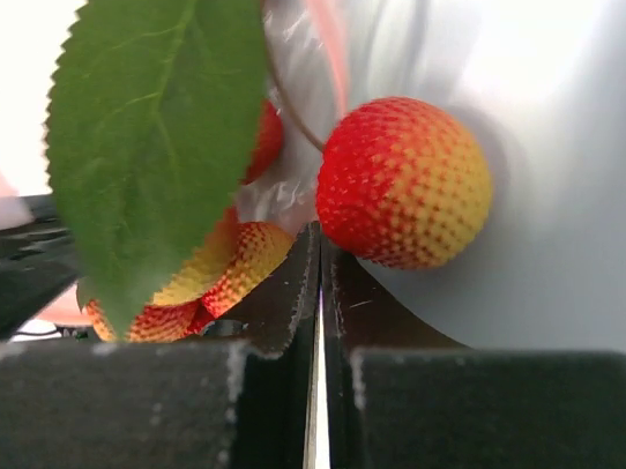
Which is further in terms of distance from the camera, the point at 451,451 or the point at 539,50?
the point at 539,50

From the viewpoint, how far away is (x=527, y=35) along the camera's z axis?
103mm

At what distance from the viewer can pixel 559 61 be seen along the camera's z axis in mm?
96

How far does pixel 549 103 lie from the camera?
0.098 metres

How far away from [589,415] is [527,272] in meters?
0.072

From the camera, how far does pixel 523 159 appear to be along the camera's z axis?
10.4cm

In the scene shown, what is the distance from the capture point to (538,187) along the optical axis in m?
0.101

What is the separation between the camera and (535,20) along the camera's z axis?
0.334 ft

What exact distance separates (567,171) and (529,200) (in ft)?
0.034

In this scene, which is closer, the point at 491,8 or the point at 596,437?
the point at 596,437

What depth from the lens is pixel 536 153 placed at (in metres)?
0.101

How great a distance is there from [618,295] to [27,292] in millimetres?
122

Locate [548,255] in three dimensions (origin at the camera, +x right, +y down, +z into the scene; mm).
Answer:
(53, 5, 99)

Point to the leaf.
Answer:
[154, 114]

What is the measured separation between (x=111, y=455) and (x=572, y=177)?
97mm

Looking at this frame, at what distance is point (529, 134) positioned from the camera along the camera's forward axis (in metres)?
0.103

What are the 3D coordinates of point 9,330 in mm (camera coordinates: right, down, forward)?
(-62, 20, 93)

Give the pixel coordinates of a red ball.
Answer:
(404,180)
